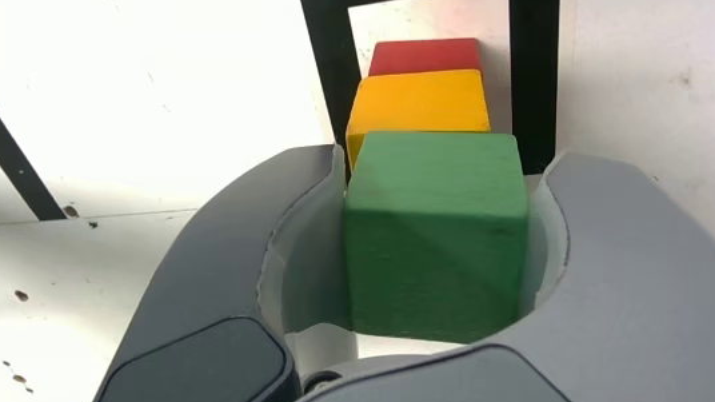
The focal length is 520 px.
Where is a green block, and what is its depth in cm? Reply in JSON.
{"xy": [436, 201], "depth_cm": 10.6}
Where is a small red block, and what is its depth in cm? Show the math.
Location: (422, 56)
Endpoints: (373, 59), (478, 53)
Apparent span = √((478 − 373)² + (59 − 53)²) = 105 px
True span ≈ 3.9 cm
Depth = focal length × true span / apparent span = 520 × 3.9 / 105 = 19.3 cm
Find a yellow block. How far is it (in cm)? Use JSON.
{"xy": [440, 100], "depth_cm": 15.3}
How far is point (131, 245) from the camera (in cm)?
30.7
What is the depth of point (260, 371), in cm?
6.8
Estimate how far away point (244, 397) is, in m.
0.065
